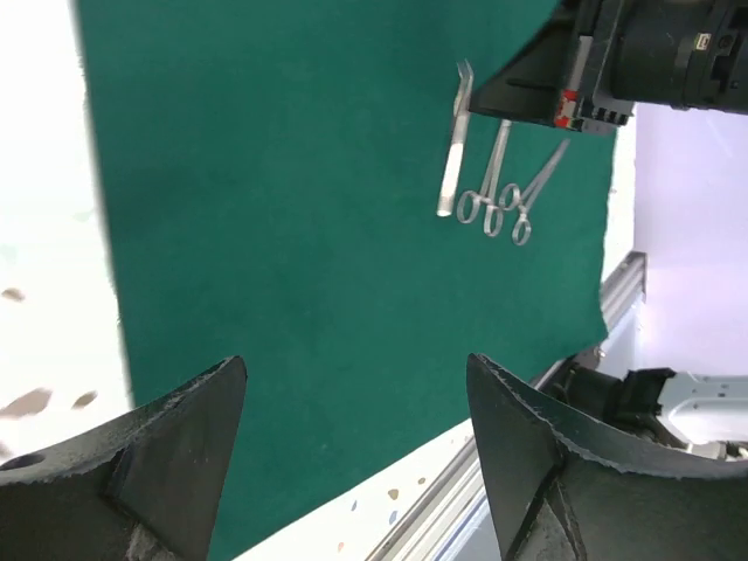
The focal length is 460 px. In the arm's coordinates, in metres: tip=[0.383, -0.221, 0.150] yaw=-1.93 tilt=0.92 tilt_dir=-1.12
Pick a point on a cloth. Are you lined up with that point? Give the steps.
Cloth: pixel (274, 133)
Going straight down, the gripper lands at: (196, 286)
Gap right in the image: about 0.050 m
Gap up in the image: about 0.082 m
Image right, in the arm's axes = (cos(yaw), sin(yaw)) = (cos(-1.93), sin(-1.93)) = (-0.352, -0.936)
Image up, in the arm's axes = (-sin(yaw), cos(yaw)) = (0.936, -0.352)
Move = gap right * image right + gap up * image up = 0.050 * (-0.352, -0.936) + 0.082 * (0.936, -0.352) = (0.059, -0.076) m
Target = tip + move = (0.383, -0.221) + (0.059, -0.076) = (0.442, -0.297) m
Distance to move = sqrt(0.059^2 + (-0.076)^2) = 0.096 m
Lined up (within 0.02 m)? 0.096 >= 0.02, so no
